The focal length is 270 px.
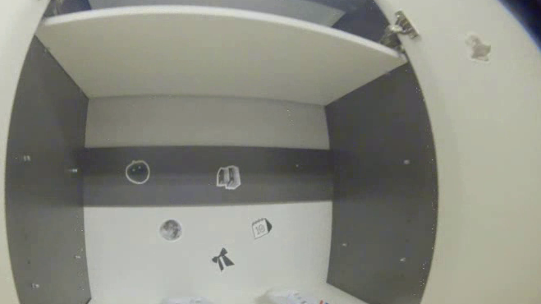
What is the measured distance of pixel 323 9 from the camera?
464 mm

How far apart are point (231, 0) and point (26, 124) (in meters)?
0.419

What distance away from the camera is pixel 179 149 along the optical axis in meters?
0.464

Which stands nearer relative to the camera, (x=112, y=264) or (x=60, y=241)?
(x=60, y=241)

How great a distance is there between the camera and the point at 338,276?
1.670 ft

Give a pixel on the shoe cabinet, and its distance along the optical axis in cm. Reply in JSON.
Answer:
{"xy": [43, 218], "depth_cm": 21.6}

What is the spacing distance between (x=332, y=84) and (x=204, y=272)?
0.485m

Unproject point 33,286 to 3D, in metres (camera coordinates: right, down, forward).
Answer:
(-0.244, 0.162, 0.158)

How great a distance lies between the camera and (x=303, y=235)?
53.9 centimetres

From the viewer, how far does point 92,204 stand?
0.382 meters

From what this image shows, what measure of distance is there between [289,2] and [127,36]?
32.0cm

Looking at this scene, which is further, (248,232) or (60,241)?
(248,232)

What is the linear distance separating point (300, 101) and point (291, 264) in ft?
1.318

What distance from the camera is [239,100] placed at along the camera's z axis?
52.9cm

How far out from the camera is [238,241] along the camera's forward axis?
0.490 m

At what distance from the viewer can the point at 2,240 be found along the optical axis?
11.2cm

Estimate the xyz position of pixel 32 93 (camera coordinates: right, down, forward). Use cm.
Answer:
(-25.7, -9.2, 20.1)

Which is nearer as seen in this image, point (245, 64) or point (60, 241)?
point (60, 241)
